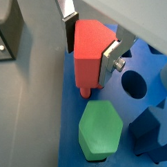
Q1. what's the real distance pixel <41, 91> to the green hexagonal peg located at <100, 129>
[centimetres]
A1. 16.0 centimetres

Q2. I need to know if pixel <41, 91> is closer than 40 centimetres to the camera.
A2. yes

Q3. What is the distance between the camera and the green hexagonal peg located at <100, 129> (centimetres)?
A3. 10.1 centimetres

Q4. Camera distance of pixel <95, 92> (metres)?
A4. 0.177 metres

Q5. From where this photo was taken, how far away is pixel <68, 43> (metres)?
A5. 0.157 metres

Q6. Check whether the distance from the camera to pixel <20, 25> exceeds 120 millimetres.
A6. yes

